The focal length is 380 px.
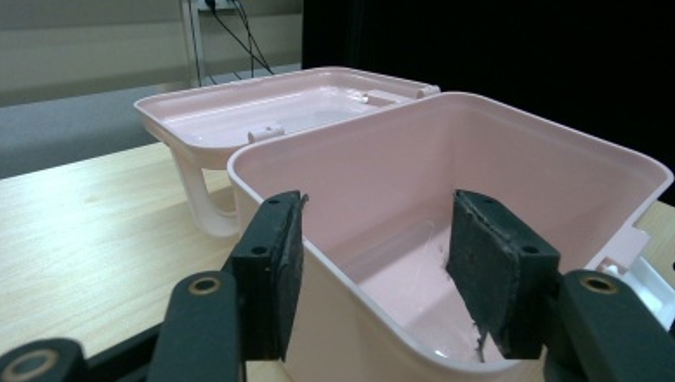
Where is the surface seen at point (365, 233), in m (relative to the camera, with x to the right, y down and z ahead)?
(0.022, 0.034, 0.303)

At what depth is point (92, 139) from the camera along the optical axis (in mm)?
1665

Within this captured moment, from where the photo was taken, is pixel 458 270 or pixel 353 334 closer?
pixel 458 270

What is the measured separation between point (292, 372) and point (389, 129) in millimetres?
169

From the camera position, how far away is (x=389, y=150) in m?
0.28

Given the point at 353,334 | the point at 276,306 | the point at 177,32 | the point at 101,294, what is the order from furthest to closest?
1. the point at 177,32
2. the point at 101,294
3. the point at 353,334
4. the point at 276,306

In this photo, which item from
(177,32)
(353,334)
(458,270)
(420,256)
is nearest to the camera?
(458,270)

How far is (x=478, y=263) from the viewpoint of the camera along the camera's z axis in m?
0.09

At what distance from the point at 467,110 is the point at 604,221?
125 millimetres

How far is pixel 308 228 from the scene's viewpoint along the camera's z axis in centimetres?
25.7

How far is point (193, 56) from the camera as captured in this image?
1.47 metres

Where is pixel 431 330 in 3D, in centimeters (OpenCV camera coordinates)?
(6.4, 9.5, 25.4)

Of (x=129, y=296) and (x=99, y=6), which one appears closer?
(x=129, y=296)

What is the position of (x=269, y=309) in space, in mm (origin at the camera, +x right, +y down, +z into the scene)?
(-13, 23, 71)

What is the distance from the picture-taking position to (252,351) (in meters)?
0.07

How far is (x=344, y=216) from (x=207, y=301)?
0.22 metres

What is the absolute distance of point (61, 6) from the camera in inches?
46.35

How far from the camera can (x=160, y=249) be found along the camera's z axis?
309 millimetres

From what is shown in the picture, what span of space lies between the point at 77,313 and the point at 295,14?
1.62 m

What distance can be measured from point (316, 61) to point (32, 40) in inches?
35.73

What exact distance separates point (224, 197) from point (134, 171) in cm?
10.9

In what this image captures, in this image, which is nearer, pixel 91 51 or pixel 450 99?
pixel 450 99

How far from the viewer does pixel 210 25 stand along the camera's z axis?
145.8 centimetres
